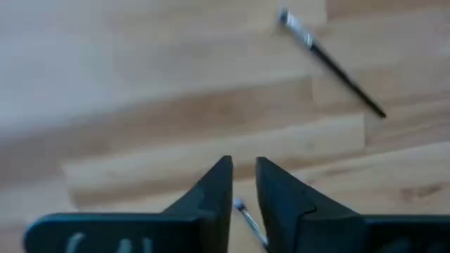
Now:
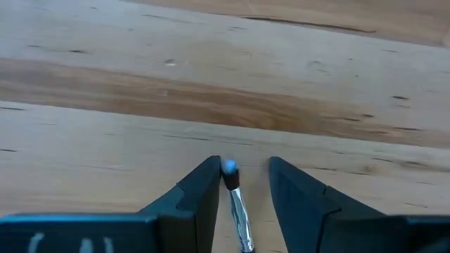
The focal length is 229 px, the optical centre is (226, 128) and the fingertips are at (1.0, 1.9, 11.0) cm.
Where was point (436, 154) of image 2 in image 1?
[342, 164]
